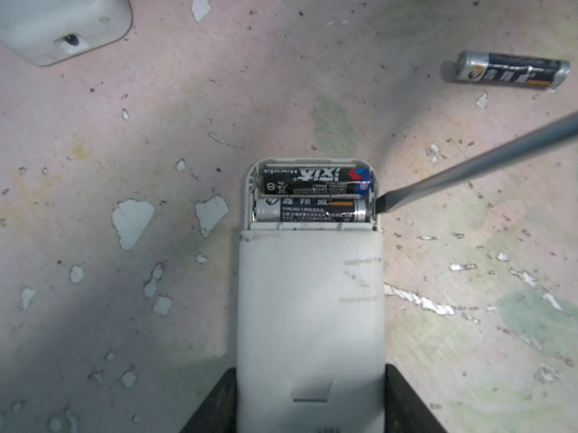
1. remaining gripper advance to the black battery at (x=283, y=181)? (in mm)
The black battery at (x=283, y=181): 33 mm.
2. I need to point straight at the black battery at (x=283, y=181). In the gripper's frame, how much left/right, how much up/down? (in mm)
Go 9 mm left and 63 mm up.
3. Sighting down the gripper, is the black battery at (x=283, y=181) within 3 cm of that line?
no
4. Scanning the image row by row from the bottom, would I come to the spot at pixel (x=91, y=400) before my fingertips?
Yes.
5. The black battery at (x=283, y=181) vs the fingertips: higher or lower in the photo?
The black battery at (x=283, y=181) is higher in the photo.
